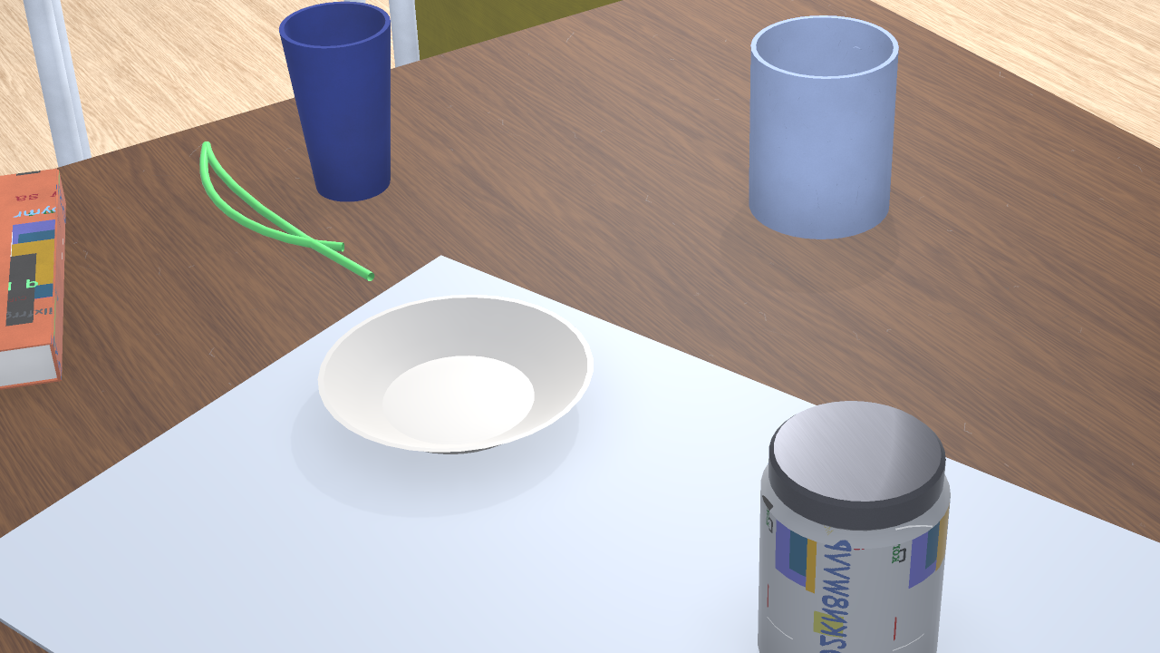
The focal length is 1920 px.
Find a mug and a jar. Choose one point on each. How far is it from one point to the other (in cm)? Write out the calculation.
Mug: pixel (822, 125), depth ≈ 110.7 cm
Jar: pixel (852, 532), depth ≈ 76.7 cm
Gap across the image ≈ 20.1 cm
Depth gap = 110.7 - 76.7 = 34.0 cm
Distance = sqrt(gap across the image^2 + depth gap^2) = sqrt(20.1^2 + 34.0^2) = 39.5 cm
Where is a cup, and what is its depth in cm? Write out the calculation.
Pixel: (343, 94)
Edge pixels: (295, 102), (390, 102)
Size in the image = 390 - 295 = 95 px
Actual size ≈ 5.7 cm
Distance = focal length * actual size / size in the image = 1920 * 5.7 / 95 = 115.2 cm
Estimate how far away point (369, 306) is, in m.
1.101
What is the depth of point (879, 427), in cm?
79.9
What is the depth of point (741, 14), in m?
1.422
